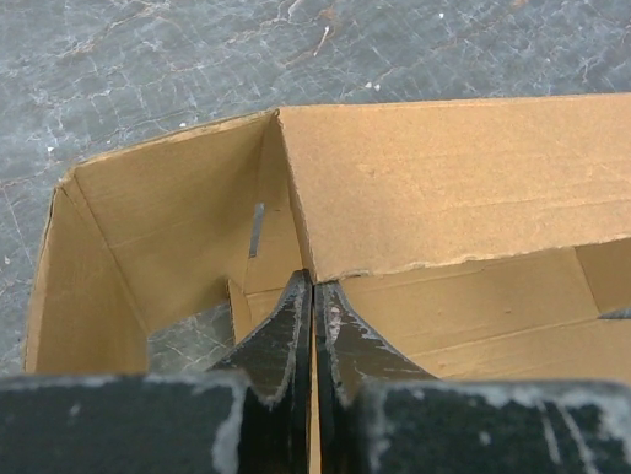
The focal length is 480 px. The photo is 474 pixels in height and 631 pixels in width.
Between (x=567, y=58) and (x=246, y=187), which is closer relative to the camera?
(x=246, y=187)

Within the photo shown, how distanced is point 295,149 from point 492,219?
0.214 ft

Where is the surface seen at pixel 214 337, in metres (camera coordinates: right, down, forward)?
(-0.062, 0.061, 0.297)

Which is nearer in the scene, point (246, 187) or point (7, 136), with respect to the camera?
point (246, 187)

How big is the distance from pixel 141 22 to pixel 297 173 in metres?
0.28

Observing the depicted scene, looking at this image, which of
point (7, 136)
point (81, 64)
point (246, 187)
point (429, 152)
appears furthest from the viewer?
point (81, 64)

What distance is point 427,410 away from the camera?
33mm

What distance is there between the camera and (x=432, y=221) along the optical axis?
0.14m

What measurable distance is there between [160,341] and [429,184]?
205 millimetres

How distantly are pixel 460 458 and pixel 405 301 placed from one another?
1.002 feet

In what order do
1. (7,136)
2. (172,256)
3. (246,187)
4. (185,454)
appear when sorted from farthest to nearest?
1. (7,136)
2. (172,256)
3. (246,187)
4. (185,454)

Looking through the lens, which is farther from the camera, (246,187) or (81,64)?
(81,64)

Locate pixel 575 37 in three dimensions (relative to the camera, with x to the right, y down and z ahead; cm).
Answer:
(24.8, -19.1, 44.6)

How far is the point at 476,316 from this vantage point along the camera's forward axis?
1.119ft

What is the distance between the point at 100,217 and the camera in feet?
0.61

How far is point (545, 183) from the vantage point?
0.16 metres

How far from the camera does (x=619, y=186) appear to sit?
0.17 m

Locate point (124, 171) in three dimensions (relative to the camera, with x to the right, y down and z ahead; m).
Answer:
(-0.067, -0.023, 0.168)

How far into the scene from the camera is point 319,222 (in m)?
0.14

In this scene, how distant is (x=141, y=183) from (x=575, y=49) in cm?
43.7

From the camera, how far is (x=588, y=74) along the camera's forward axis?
0.43 metres

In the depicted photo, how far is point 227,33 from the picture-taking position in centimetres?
36.5

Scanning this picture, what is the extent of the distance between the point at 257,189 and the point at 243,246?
0.172ft
